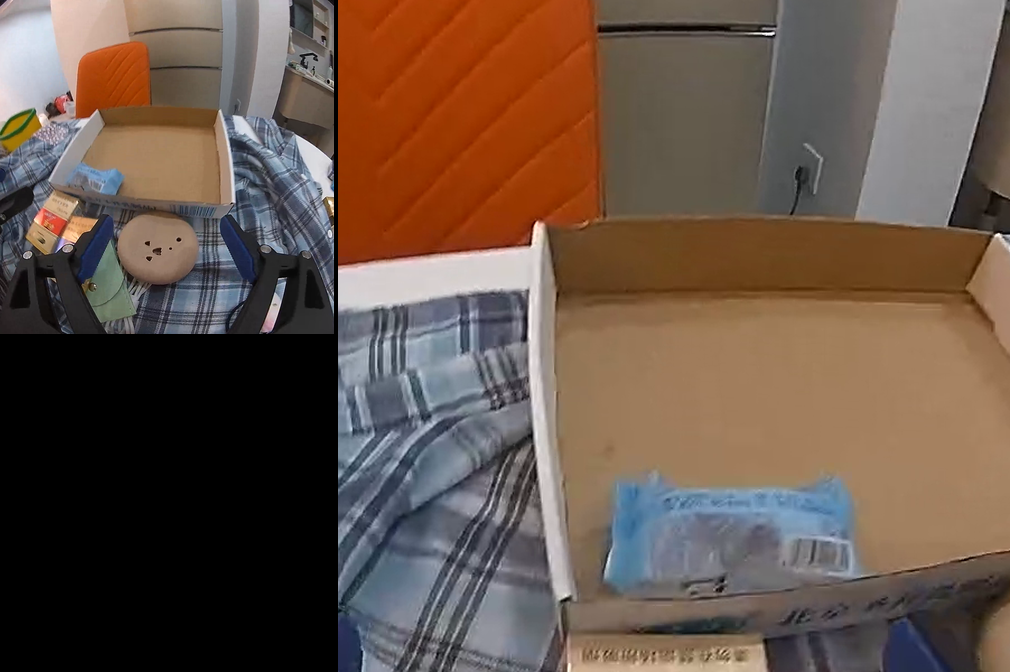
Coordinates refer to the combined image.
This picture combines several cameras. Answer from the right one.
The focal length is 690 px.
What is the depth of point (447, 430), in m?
0.26
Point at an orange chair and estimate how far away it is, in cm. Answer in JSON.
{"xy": [404, 88], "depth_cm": 47.8}
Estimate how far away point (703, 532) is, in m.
0.20
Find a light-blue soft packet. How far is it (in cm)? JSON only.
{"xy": [726, 532], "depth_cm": 19.6}
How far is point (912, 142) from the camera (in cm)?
110.9
